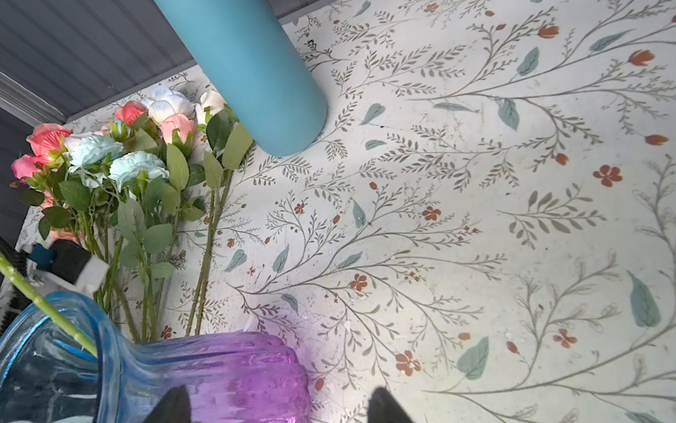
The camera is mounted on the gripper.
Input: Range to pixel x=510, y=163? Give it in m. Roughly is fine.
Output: 0.33m.
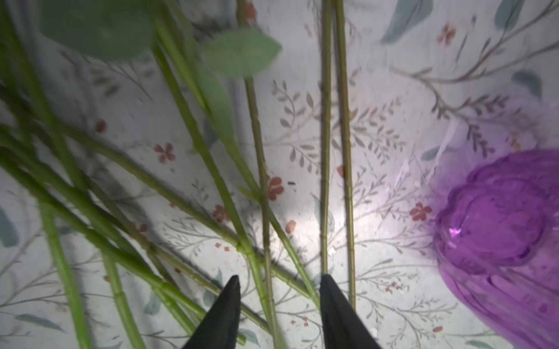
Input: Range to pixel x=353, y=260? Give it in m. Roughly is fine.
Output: 0.14m.
